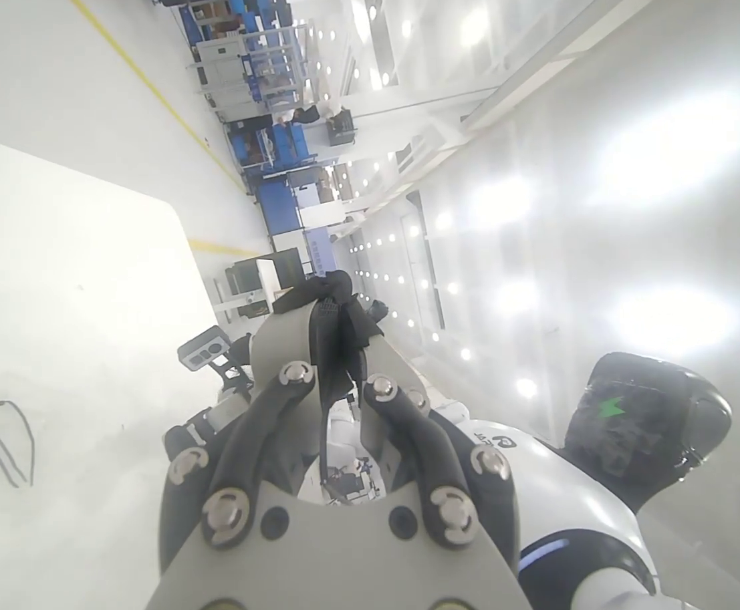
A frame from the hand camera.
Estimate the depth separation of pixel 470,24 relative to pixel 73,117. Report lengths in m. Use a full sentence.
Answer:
The difference in camera distance, pixel 470,24 minus pixel 73,117, is 2.66 m.
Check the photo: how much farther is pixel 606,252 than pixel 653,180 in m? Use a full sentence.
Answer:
The depth gap between pixel 653,180 and the farther pixel 606,252 is 0.45 m.
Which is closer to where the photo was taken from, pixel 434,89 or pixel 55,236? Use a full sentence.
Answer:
Weighing pixel 434,89 against pixel 55,236 for camera distance, the nearer is pixel 55,236.
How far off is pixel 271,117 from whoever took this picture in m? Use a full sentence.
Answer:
The depth at pixel 271,117 is 5.17 m.
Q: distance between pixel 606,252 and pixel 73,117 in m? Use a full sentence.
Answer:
The vector from pixel 606,252 to pixel 73,117 has a length of 4.50 m.
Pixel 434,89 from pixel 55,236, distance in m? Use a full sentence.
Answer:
In the real scene, pixel 434,89 and pixel 55,236 are separated by 5.65 m, point to point.
